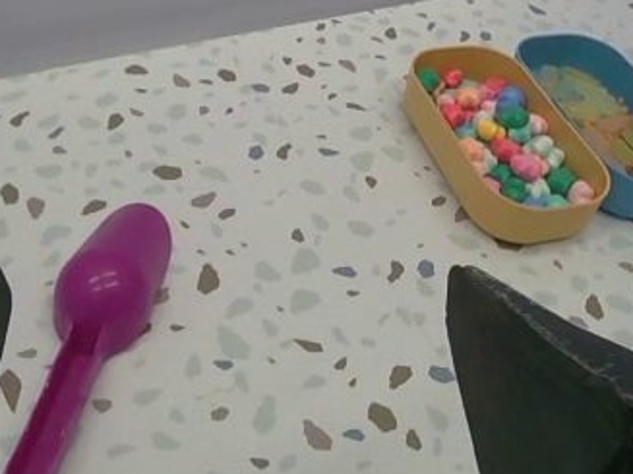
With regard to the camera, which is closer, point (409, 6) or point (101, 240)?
point (101, 240)

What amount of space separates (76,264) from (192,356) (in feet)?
0.288

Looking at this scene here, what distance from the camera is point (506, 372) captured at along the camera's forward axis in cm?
11.7

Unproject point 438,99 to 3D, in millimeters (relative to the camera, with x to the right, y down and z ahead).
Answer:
(99, -113, 619)

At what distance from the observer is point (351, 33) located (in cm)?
70.7

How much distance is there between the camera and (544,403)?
0.103 metres

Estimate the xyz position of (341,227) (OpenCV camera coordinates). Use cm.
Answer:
(1.7, -0.8, 54.1)

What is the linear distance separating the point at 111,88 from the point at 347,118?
19.7 centimetres

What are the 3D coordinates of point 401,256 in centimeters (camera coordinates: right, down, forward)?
(5.8, 1.2, 53.1)

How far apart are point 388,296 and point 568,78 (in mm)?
311

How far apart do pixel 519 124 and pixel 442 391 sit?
0.236 m

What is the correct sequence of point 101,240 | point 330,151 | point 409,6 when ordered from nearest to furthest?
1. point 101,240
2. point 330,151
3. point 409,6

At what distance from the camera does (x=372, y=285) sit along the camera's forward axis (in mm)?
510

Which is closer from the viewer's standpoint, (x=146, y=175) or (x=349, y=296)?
(x=349, y=296)

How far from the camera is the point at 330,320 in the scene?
487 millimetres

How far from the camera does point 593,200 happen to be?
1.742 feet

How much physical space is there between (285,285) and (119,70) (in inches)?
10.13

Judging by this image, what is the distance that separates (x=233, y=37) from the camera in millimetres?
676

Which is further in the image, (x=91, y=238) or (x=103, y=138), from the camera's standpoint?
(x=103, y=138)

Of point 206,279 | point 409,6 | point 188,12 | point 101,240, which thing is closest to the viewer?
point 101,240

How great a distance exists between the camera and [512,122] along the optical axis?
23.41 inches

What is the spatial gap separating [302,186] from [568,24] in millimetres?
387

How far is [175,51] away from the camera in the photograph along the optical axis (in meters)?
0.652
